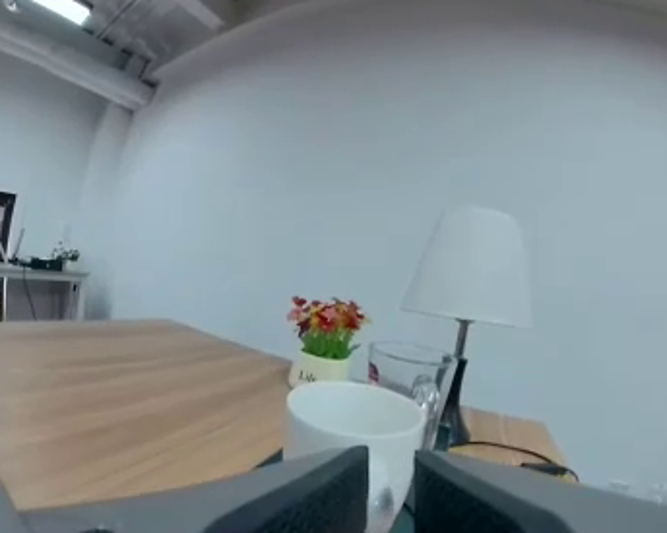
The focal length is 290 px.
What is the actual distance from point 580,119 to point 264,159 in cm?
153.2

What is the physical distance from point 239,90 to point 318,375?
1.988 metres

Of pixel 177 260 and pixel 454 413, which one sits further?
pixel 177 260

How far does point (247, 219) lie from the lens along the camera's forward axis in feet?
5.305

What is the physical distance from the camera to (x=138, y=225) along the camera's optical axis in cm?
221.4

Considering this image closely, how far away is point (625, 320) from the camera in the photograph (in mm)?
724

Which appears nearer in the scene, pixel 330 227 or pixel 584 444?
pixel 584 444

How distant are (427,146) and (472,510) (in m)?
1.310

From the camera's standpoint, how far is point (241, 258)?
1.601 meters

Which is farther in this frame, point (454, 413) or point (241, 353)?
point (241, 353)

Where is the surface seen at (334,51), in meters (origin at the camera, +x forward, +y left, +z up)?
(1.502, 0.034, 1.207)

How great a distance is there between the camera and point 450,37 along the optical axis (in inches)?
46.81

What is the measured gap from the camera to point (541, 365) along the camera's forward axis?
0.848 meters

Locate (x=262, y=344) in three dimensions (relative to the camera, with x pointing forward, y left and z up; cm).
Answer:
(146.6, 36.7, -38.6)

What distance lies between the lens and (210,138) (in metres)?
1.901

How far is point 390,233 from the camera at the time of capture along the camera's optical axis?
1.205 metres

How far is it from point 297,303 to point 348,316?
0.455 feet
